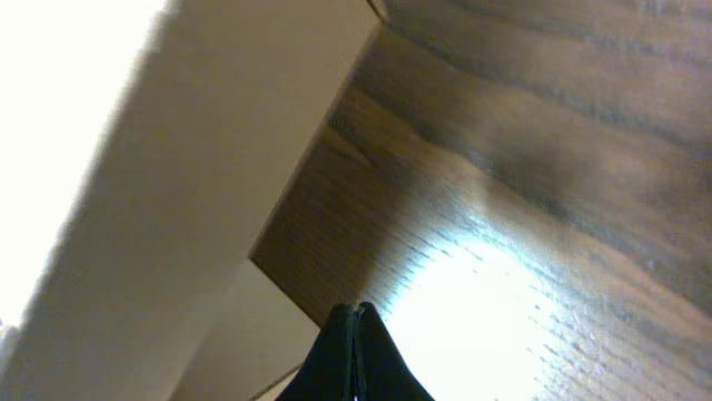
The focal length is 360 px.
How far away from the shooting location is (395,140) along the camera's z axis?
0.14 m

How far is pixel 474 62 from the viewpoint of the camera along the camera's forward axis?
0.384 ft

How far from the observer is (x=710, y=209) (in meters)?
0.09

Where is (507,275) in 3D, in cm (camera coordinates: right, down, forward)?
(5.1, 2.5, 11.9)

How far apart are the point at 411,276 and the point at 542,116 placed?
73mm

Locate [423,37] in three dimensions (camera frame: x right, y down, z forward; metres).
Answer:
(0.025, -0.056, 0.126)

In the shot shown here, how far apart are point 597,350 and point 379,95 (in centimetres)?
11.0

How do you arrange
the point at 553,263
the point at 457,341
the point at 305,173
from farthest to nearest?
1. the point at 305,173
2. the point at 457,341
3. the point at 553,263

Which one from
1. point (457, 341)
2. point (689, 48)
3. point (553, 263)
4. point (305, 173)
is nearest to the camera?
point (689, 48)

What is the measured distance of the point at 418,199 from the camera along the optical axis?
0.443ft

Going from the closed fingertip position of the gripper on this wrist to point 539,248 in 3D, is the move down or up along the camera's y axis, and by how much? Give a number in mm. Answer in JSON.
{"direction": "up", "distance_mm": 19}

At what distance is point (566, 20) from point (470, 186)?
0.181ft

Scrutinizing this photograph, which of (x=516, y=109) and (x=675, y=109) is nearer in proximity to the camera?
(x=675, y=109)

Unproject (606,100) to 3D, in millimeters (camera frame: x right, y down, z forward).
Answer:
(69, -27, 98)

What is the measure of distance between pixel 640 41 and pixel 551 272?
6.7 centimetres

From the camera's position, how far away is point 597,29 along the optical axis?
0.10 m

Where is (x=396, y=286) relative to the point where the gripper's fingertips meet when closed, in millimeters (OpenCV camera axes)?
(18, 1, 51)

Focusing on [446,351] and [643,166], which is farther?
[446,351]

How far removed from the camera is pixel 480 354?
0.422 feet

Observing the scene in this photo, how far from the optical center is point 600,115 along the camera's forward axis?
0.10 m

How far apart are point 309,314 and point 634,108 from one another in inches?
5.94

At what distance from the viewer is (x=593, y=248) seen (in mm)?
104

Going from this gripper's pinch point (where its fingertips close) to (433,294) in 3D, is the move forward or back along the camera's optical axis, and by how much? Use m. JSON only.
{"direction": "forward", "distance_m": 0.042}

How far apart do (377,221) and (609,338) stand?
0.08 meters

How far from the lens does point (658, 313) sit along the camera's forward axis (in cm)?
9.7

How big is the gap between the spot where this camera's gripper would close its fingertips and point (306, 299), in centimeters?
8.7

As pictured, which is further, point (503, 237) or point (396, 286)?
point (396, 286)
